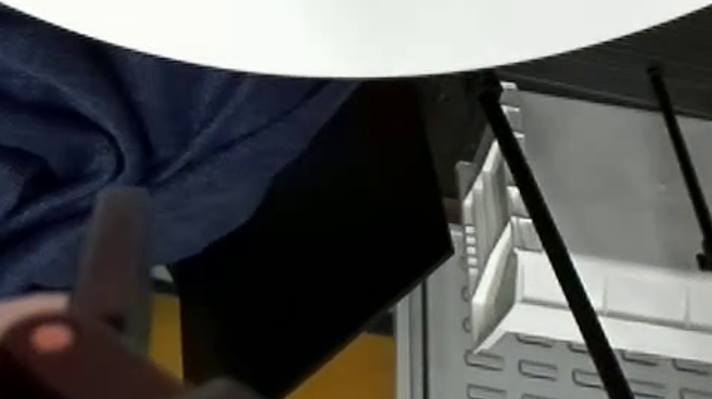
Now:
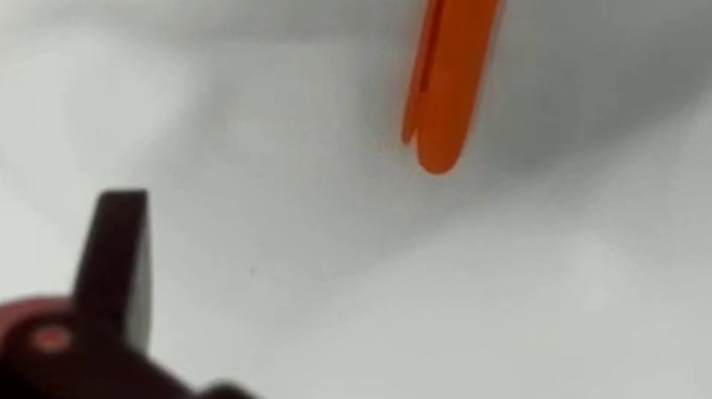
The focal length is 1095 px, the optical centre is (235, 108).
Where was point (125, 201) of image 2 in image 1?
on the gripper
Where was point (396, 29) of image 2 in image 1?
out of view
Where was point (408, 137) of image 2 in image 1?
out of view
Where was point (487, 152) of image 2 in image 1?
out of view
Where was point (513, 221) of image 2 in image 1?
out of view
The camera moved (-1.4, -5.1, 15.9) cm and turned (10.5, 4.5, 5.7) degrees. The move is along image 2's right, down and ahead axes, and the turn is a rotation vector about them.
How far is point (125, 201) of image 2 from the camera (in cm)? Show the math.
Same point in image 1: it moves with the camera, so can't triangulate
Depth ~ 15.1 cm
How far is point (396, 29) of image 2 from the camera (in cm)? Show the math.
Same point in image 1: out of view, so can't triangulate
Depth ~ 25.8 cm
